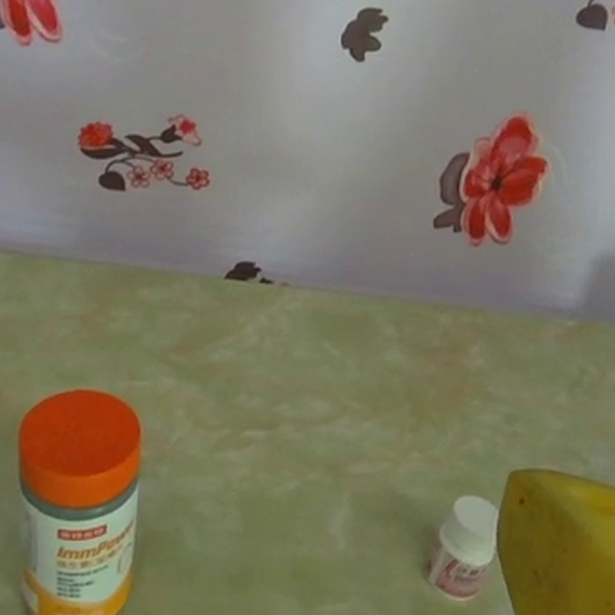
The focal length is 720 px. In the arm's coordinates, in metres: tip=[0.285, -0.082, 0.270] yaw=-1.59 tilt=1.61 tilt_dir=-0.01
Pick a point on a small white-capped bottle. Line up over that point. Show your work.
Small white-capped bottle: pixel (456, 566)
Spot straight below the gripper: below the image
Offset right in the image ≈ 0.149 m
Offset up in the image ≈ 0.180 m
Image right, in the arm's axes = (cos(yaw), sin(yaw)) = (cos(-1.59), sin(-1.59)) = (-0.019, -1.000)
Image up, in the arm's axes = (-sin(yaw), cos(yaw)) = (1.000, -0.019)
Move = offset right · image right + offset up · image up = 0.149 · (-0.019, -1.000) + 0.180 · (1.000, -0.019) = (0.177, -0.152) m
New position = tip + move = (0.285, -0.082) + (0.177, -0.152) = (0.462, -0.234) m
Distance to move = √(0.177² + (-0.152)²) = 0.233 m
Already lined up (within 0.02 m)? 0.233 ≥ 0.02, so no
